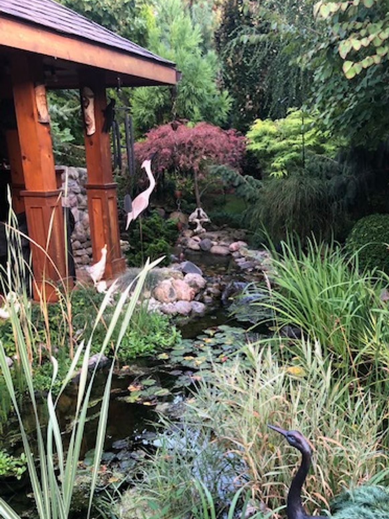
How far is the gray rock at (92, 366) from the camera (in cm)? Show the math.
Edge pixels: (71, 379), (109, 359)
Actual span ≈ 30.7 cm
Span in the image = √((109 − 71)² + (379 − 359)²) = 43 px
Focal length ≈ 520 px
Depth = focal length × actual span / span in the image = 520 × 30.7 / 43 = 371.3 cm
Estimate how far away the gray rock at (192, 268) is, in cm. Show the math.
Edge pixels: (179, 269), (201, 270)
Actual span ≈ 26.4 cm
Span in the image = √((201 − 179)² + (270 − 269)²) = 22 px
Depth = focal length × actual span / span in the image = 520 × 26.4 / 22 = 624.0 cm
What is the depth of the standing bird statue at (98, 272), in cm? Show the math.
Edge pixels: (104, 245), (104, 292)
Actual span ≈ 23.5 cm
Span in the image = 292 − 245 = 47 px
Depth = focal length × actual span / span in the image = 520 × 23.5 / 47 = 260.0 cm
